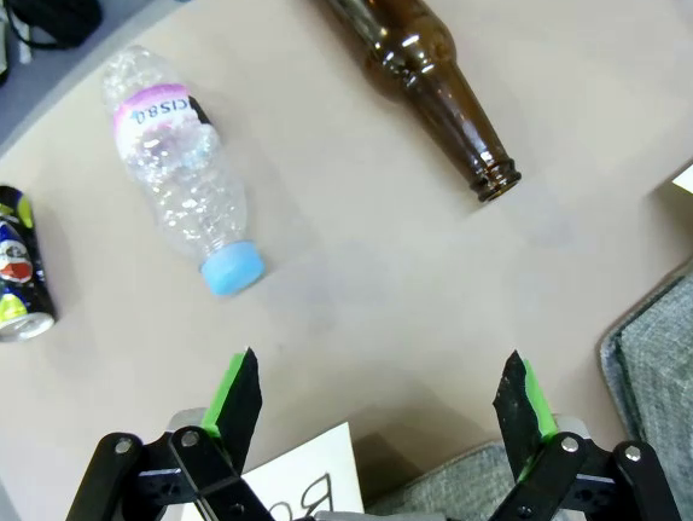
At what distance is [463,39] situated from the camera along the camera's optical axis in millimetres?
238

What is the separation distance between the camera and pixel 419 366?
0.227m

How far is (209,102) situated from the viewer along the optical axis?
267 millimetres

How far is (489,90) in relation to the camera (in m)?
0.233

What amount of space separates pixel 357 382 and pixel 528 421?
0.130 m

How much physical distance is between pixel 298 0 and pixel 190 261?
19.0cm

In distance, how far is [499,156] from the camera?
0.690 feet

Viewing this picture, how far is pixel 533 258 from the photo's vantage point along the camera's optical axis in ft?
0.728

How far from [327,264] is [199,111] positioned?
11.7cm

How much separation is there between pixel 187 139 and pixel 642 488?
245 mm

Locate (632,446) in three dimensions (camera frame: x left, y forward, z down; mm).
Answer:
(-75, 90, 48)

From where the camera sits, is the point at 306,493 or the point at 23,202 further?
the point at 23,202

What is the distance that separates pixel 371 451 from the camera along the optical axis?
0.226 metres

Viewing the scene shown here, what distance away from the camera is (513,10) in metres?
0.233

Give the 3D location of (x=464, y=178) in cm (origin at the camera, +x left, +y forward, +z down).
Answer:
(-6.5, 23.3, -4.6)

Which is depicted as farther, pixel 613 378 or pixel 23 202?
pixel 23 202

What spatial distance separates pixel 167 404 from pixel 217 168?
0.148 metres

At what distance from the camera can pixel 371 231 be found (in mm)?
239

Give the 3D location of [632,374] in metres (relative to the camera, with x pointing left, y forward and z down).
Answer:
(-0.143, 0.181, 0.056)

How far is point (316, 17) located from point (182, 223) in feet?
0.523
